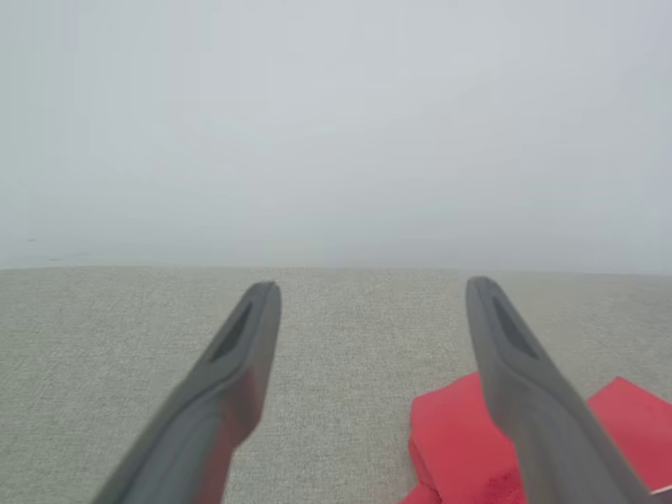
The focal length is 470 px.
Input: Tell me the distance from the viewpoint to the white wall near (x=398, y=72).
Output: Approximately 56.6cm
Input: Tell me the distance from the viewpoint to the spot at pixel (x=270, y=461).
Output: Approximately 27.3cm
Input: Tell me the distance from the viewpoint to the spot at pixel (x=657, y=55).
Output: Approximately 55.8cm
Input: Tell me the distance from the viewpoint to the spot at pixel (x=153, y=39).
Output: Approximately 54.9cm
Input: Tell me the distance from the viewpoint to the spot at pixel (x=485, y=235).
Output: Approximately 66.8cm
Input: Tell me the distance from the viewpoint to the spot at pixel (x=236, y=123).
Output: Approximately 59.2cm
